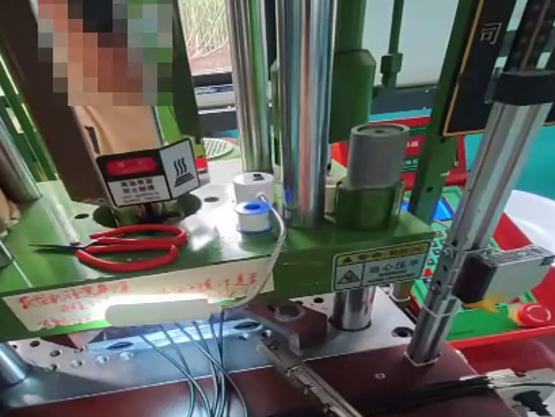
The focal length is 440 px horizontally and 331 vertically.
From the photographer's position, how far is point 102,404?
341 millimetres

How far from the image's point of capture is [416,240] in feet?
1.187

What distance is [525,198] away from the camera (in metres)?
1.335

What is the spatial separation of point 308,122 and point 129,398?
0.337 m

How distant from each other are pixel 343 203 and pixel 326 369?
0.677 ft

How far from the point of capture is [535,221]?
4.279 ft

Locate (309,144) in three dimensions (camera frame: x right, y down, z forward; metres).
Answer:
(0.021, -0.056, 0.338)

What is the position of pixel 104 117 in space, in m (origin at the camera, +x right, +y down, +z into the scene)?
(-0.123, -0.082, 0.329)

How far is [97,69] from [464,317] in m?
0.500

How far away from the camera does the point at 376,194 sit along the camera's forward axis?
0.347 metres

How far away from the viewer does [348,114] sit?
0.404 m

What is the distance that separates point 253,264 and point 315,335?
0.155 metres

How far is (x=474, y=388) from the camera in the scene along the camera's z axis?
35.3 cm

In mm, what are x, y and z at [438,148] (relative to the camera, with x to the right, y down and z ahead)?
(117, -54, 358)

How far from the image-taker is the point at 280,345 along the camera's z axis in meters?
0.319

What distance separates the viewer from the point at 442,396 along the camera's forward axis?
34.2 centimetres
